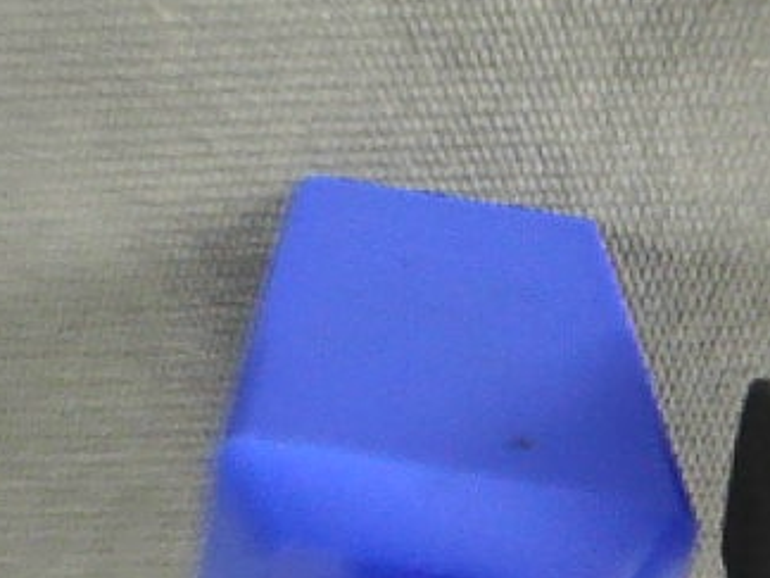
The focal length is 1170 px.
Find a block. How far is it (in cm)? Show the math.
Position in the image: (450, 541)
Edge pixels: (213, 471), (692, 534)
Size in the image = sqrt((692 - 213)^2 + (534 - 471)^2) = 483 px
Actual size ≈ 4.1 cm
Depth = focal length * actual size / size in the image = 1170 * 4.1 / 483 = 9.9 cm
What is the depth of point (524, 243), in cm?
14.6
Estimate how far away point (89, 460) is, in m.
0.188
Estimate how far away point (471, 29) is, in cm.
15.7
